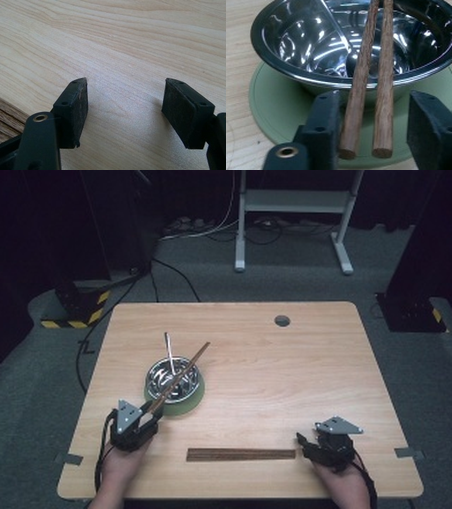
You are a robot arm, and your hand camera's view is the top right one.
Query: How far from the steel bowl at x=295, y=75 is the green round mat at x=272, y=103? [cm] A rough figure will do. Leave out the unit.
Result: 6
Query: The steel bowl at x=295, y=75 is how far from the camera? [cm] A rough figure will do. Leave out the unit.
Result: 13
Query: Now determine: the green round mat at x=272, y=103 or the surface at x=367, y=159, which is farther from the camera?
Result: green round mat at x=272, y=103
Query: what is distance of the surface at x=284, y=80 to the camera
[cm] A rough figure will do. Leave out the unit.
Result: 20
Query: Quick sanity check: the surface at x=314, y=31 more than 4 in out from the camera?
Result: Yep.
